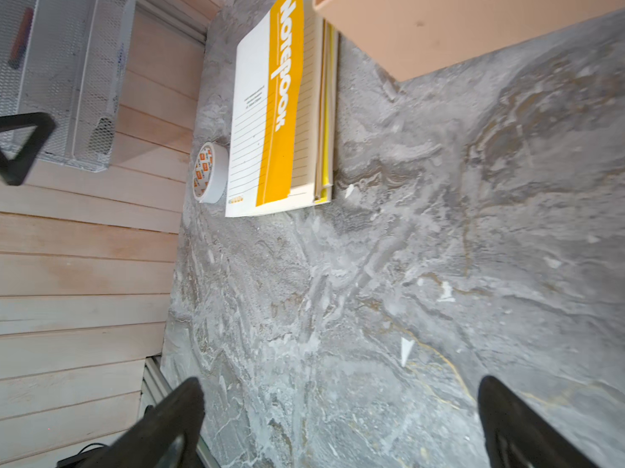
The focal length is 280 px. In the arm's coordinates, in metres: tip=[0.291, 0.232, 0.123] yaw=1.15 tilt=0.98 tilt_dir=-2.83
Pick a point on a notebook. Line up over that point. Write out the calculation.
Notebook: at (284, 102)
Spot straight below the gripper: (474, 351)
Offset right in the picture: about -0.153 m
Offset up in the picture: about 0.211 m
Picture right, in the arm's axes = (cos(yaw), sin(yaw)) = (cos(1.15), sin(1.15)) = (0.408, 0.913)
Picture up, in the arm's axes = (-sin(yaw), cos(yaw)) = (-0.913, 0.408)
Move = offset right * picture right + offset up * picture up = -0.153 * (0.408, 0.913) + 0.211 * (-0.913, 0.408) = (-0.255, -0.054) m
Goal = tip + move = (0.291, 0.232) + (-0.255, -0.054) = (0.036, 0.178) m
Length of the move = sqrt((-0.255)^2 + (-0.054)^2) = 0.261 m
Lined up before moving (within 0.02 m)? 0.261 >= 0.02, so no
